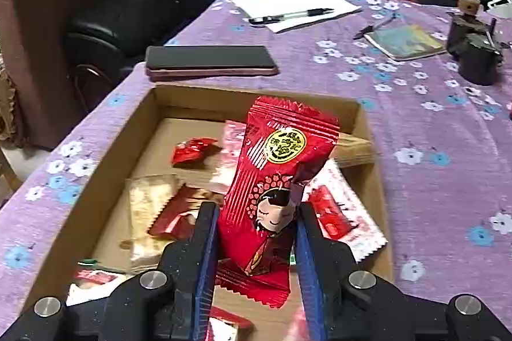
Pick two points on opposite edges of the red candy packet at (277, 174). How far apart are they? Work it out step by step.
True size ≈ 6.5 cm
Endpoints: (240, 292), (300, 103)
Apparent size = √((300 - 240)² + (292 - 103)²) = 198 px
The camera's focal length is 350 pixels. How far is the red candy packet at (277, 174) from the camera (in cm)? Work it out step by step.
Depth = focal length × true size / apparent size = 350 × 6.5 / 198 = 11.5 cm
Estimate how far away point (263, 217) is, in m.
0.10
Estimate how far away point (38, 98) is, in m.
1.20
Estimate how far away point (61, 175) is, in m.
0.28
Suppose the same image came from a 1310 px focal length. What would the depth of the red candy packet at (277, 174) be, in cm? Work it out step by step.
Depth = focal length × true size / apparent size = 1310 × 6.5 / 198 = 43.0 cm
